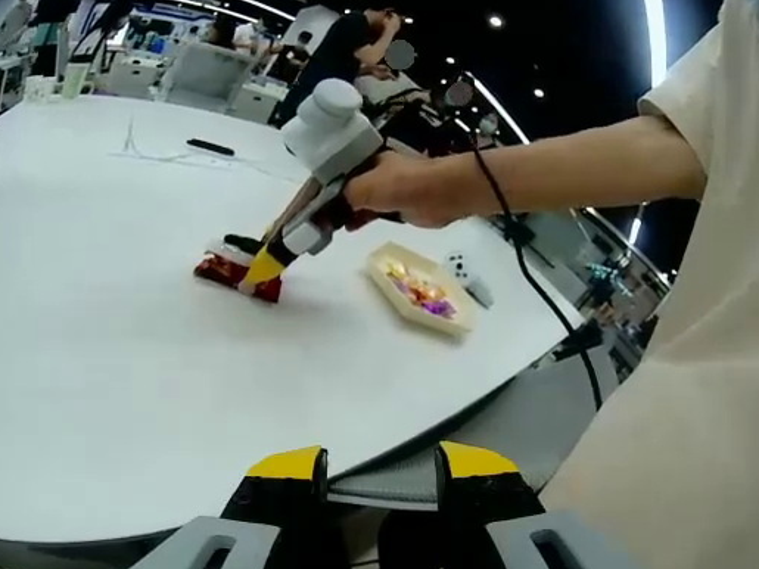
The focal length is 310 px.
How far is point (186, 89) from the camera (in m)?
1.353
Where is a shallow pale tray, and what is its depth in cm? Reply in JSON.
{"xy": [376, 267], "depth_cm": 46.3}
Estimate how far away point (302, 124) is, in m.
0.222
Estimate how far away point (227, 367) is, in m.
0.237
